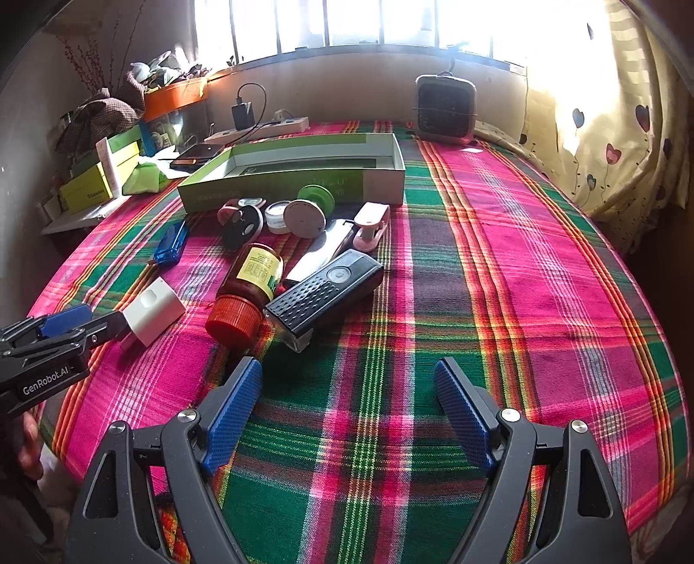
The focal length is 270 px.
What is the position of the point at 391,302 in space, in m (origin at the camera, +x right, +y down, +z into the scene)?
(0.027, 0.006, 0.155)

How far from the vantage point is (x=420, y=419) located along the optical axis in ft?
0.345

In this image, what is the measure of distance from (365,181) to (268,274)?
0.135 m

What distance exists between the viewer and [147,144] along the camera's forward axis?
1.668ft

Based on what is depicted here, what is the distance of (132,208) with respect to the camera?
1.056 feet

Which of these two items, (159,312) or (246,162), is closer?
(159,312)

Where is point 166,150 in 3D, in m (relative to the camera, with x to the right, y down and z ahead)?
(-0.342, -0.269, 0.372)

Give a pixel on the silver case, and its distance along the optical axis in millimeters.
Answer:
(323, 252), 179 millimeters

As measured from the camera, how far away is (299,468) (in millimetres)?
92

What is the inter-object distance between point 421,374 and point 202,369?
0.116 metres

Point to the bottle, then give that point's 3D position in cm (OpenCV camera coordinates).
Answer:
[250,286], at (-4.9, -0.2, 13.1)

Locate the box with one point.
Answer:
[295,180]

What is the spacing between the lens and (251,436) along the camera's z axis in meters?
0.102

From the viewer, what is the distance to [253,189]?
0.773 ft

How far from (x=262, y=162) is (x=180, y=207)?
13.8 centimetres

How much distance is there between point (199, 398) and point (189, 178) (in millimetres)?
255

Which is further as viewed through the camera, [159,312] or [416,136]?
[416,136]

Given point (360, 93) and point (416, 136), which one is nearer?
point (416, 136)

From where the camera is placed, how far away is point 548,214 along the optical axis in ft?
0.753

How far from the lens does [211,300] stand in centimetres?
16.3
